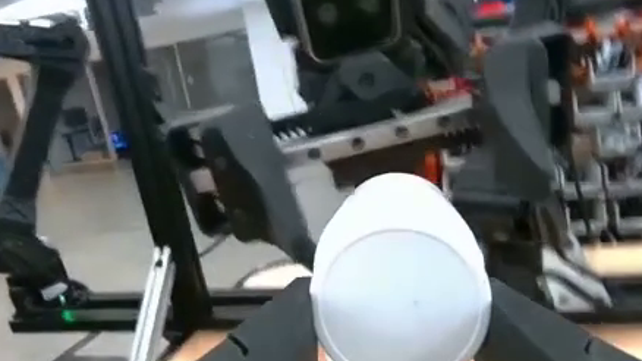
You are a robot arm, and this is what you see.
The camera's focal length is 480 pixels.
<question>What's the distance from my viewpoint to the surface at (185, 33)?
A) 680 cm
B) 988 cm
C) 468 cm</question>
<answer>C</answer>
<question>What's the distance from my viewpoint to the surface at (362, 188)?
A) 23 cm
B) 11 cm</question>
<answer>B</answer>
<question>What's the distance from my viewpoint to the surface at (638, 192)?
A) 58 cm
B) 103 cm
C) 32 cm
D) 183 cm</question>
<answer>D</answer>
